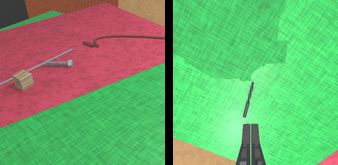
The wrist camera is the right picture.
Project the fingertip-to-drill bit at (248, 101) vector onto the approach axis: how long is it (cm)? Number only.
9.2

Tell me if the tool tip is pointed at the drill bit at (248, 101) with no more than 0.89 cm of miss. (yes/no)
No.

